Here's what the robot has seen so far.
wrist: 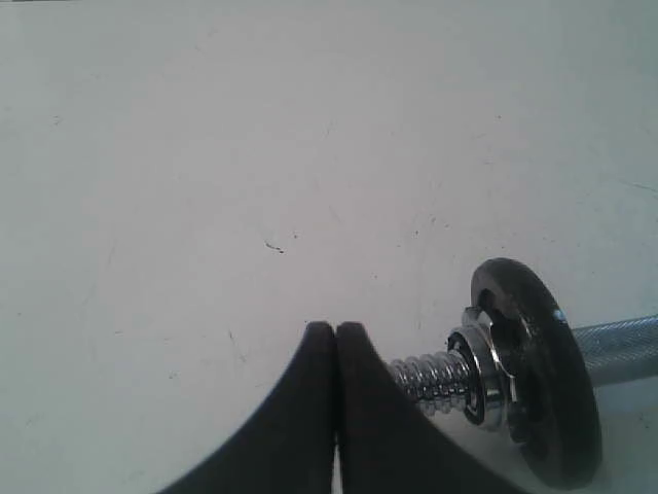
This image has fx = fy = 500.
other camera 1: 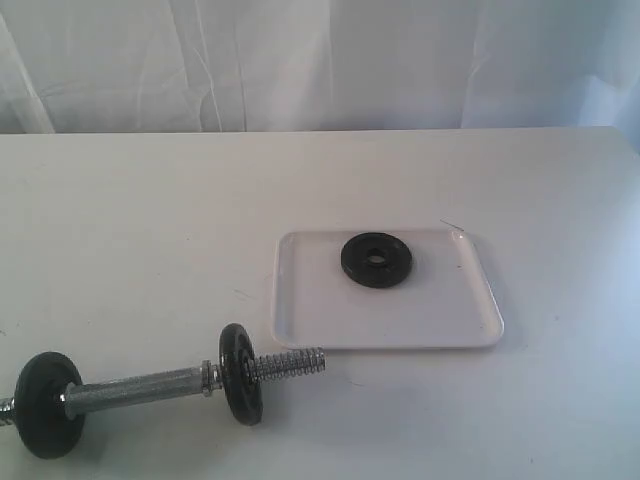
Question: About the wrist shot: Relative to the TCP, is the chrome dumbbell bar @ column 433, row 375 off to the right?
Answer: Yes

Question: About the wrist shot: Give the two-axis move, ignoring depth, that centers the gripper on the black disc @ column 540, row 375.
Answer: Right by 0.071 m; down by 0.037 m

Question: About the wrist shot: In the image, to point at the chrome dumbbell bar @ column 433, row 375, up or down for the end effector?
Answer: Down

